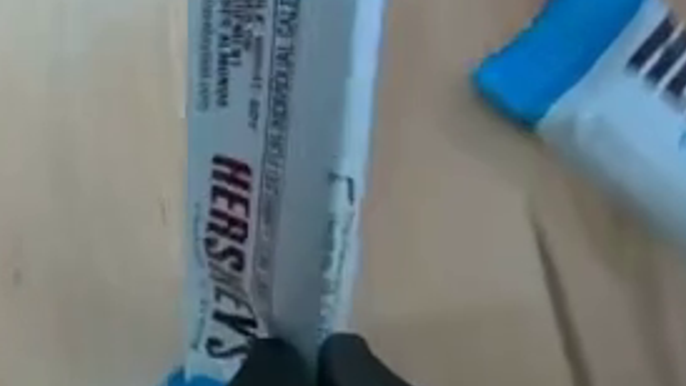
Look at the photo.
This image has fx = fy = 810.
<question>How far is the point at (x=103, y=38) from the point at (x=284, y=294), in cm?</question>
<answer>Around 6.5 cm.</answer>
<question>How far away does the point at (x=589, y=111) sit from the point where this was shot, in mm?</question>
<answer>I'd say 134 mm.</answer>
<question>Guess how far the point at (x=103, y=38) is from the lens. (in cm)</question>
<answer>The camera is 14.0 cm from the point at (x=103, y=38).</answer>
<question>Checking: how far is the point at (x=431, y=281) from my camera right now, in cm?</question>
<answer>About 13.1 cm from the camera.</answer>
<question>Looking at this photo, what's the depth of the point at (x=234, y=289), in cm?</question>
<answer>It's about 10.4 cm away.</answer>
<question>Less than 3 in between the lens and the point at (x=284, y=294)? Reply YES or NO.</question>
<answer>NO</answer>
